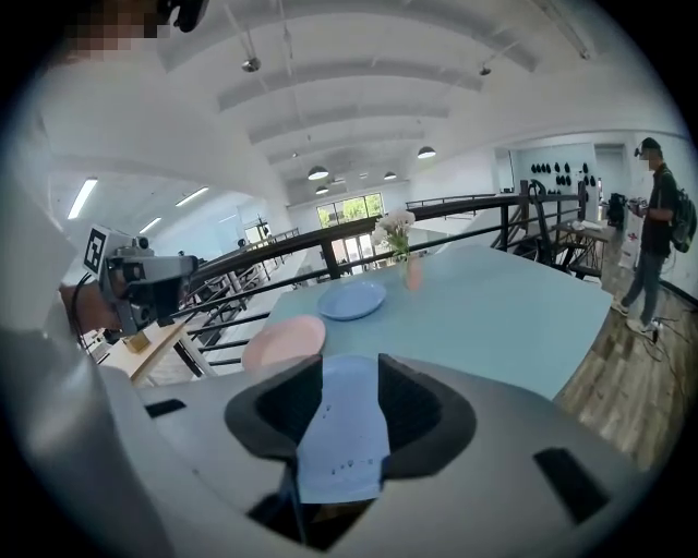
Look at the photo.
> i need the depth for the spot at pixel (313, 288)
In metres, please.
0.823 metres
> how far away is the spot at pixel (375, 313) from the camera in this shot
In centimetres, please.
51.3 centimetres
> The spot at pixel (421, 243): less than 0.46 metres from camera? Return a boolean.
False
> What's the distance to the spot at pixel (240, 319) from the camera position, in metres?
1.013 metres
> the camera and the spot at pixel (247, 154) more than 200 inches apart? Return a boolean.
False
